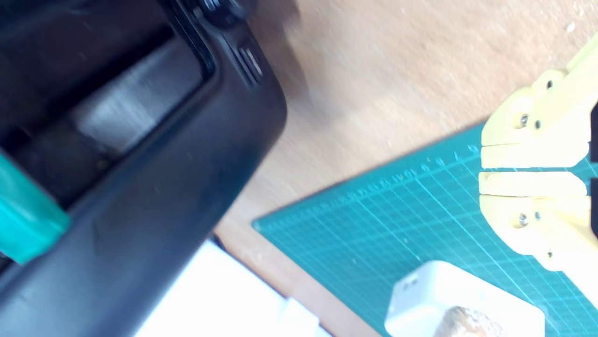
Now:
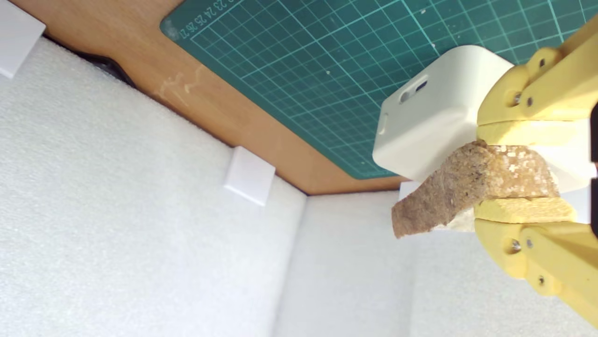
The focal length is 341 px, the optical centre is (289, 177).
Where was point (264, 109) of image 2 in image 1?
[312, 276]
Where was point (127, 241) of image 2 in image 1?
out of view
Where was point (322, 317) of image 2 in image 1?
out of view
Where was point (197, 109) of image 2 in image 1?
[264, 269]
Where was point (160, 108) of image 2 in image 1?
[239, 266]
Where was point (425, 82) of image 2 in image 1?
[416, 279]
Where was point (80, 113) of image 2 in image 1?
[189, 268]
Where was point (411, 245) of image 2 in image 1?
out of view
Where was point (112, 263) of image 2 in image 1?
out of view
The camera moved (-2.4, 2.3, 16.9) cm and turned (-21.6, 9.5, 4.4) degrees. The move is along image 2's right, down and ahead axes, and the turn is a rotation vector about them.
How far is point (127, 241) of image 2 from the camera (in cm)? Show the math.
In image 1: out of view, so can't triangulate
Depth by eye: about 40.3 cm
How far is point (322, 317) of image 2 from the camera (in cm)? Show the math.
In image 1: out of view, so can't triangulate
Depth by eye: about 49.0 cm
